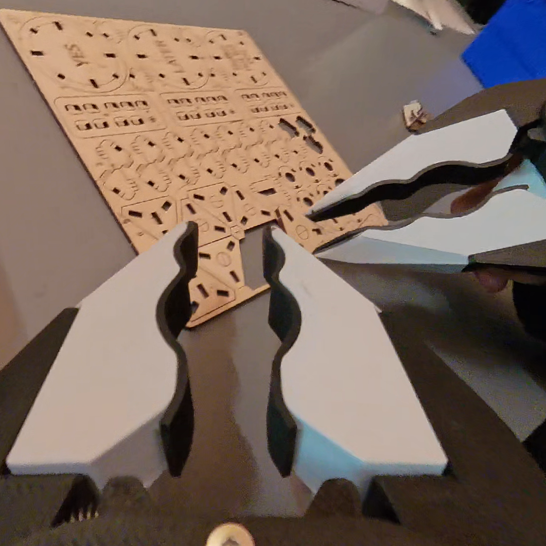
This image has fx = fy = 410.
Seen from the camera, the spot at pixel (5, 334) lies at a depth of 13.4 cm.
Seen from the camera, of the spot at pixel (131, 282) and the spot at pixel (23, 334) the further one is the spot at pixel (23, 334).
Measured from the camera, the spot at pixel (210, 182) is 22.0 cm away.
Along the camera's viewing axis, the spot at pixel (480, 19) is 240.3 cm out.
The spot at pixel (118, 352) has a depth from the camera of 8.1 cm.
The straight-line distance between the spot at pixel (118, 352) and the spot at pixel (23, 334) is 7.9 cm.
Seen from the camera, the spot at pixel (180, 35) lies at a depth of 27.0 cm.
